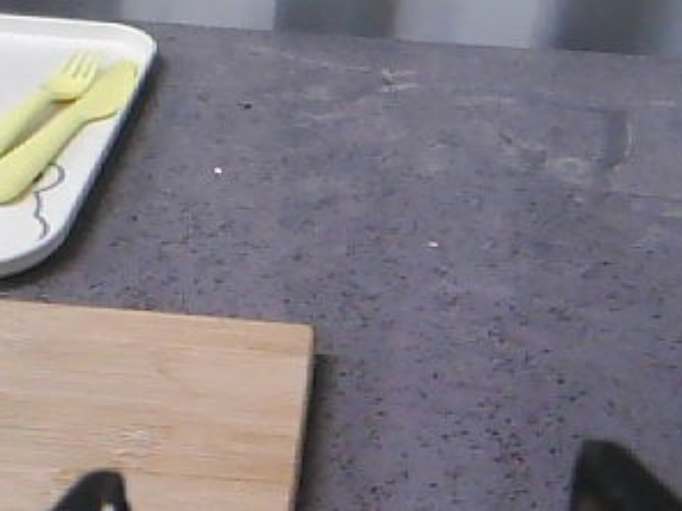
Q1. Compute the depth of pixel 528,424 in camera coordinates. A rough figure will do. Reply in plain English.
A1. Seen from the camera, pixel 528,424 lies at a depth of 0.41 m.

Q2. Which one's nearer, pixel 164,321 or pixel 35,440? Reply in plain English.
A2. Comparing how far pixel 164,321 and pixel 35,440 are from the camera, the nearer is pixel 35,440.

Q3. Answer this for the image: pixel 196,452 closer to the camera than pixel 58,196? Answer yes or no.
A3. yes

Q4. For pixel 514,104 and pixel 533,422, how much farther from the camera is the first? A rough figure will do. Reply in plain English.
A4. Pixel 514,104 is more remote from the camera than pixel 533,422 by 0.23 m.

